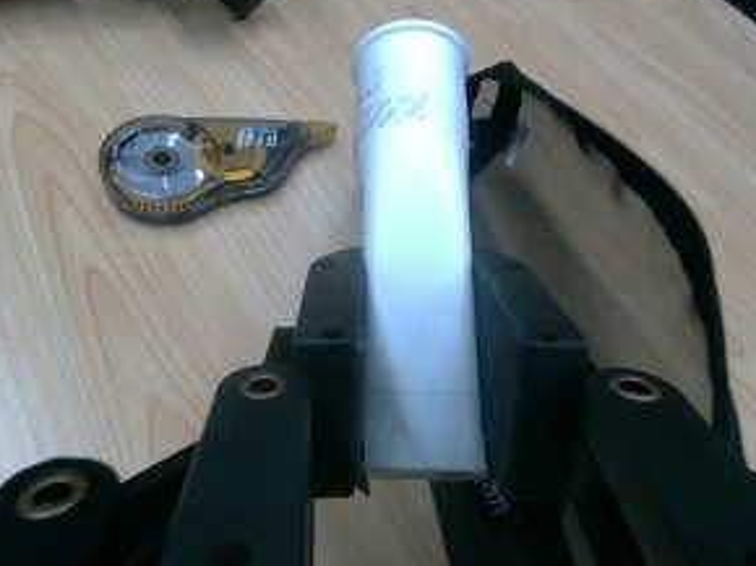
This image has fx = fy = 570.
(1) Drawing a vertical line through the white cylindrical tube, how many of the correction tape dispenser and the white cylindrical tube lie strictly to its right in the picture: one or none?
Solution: None
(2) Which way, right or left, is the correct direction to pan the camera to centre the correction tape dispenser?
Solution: Left
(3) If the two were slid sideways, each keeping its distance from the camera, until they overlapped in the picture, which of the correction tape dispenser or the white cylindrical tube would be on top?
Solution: The white cylindrical tube
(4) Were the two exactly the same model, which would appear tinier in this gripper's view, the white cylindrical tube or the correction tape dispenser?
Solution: The correction tape dispenser
